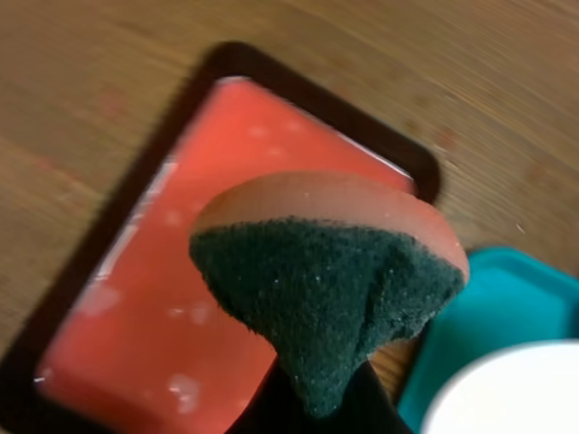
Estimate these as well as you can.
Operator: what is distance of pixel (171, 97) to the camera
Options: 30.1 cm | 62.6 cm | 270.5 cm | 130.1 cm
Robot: 30.1 cm
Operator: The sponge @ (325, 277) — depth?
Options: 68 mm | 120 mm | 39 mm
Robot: 68 mm
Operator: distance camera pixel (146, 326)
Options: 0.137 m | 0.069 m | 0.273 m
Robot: 0.273 m
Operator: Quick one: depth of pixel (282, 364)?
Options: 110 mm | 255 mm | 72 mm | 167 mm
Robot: 72 mm
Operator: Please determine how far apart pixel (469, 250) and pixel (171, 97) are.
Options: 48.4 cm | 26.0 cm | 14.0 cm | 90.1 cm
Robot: 26.0 cm
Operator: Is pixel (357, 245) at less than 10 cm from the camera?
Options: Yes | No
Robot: Yes
